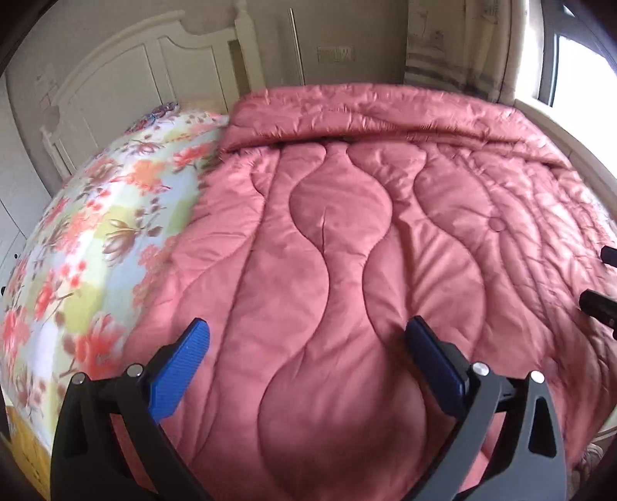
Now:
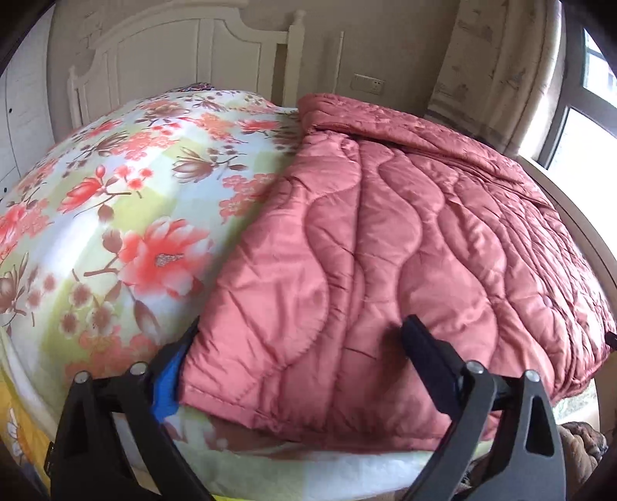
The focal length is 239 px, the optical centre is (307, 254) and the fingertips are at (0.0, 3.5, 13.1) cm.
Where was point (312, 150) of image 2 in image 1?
[209, 195]
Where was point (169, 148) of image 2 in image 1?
[99, 226]
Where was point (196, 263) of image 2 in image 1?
[116, 364]
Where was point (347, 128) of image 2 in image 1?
[263, 139]
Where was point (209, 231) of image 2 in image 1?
[124, 327]
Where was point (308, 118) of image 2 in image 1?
[221, 141]
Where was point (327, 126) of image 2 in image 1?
[238, 145]
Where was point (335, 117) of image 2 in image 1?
[247, 129]
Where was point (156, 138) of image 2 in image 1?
[89, 218]
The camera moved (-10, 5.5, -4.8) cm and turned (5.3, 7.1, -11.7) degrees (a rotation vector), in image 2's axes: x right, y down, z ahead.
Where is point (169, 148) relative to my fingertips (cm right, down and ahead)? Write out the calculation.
Same point in image 1: (99, 226)
Lens distortion: too large to triangulate
Depth by eye ~ 22.0 cm
Right of the camera ~ -15.8 cm
Down from the camera ~ -12.2 cm
From the fingertips = (right, down, depth) - fingertips = (-15.8, -12.2, 22.0) - (0.0, 3.5, 13.1) = (-15.8, -15.7, 8.9) cm
Between the fingers? no
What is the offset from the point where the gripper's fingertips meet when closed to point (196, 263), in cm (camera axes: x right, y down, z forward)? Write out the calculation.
Same point in image 1: (116, 364)
Lens distortion: too large to triangulate
Depth by eye ~ 14.8 cm
Right of the camera ~ -7.4 cm
Down from the camera ~ 0.6 cm
From the fingertips = (right, down, depth) - fingertips = (-7.4, 0.6, 14.8) - (0.0, 3.5, 13.1) = (-7.4, -2.9, 1.7) cm
Between the fingers? no
